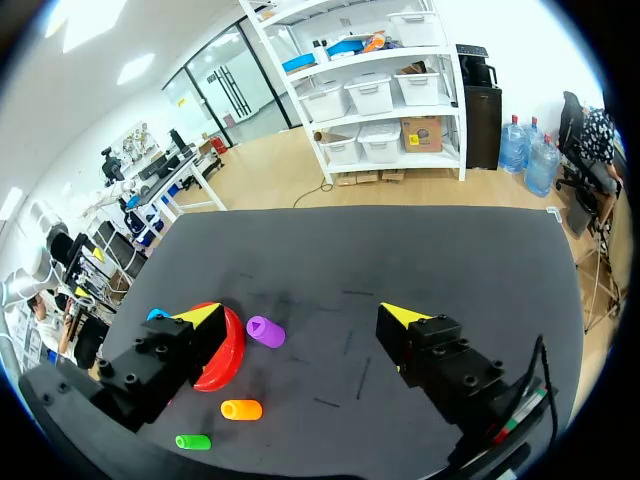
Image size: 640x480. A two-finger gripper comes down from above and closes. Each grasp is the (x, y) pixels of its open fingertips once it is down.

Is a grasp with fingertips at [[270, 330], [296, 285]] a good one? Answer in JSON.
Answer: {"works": false, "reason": "finger_hits_object"}

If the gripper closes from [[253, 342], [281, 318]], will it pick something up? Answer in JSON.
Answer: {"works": true}

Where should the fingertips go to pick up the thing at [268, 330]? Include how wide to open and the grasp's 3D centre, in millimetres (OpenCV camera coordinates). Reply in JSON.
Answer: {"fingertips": [[259, 349], [277, 317]], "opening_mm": 54, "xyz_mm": [-56, 140, 271]}

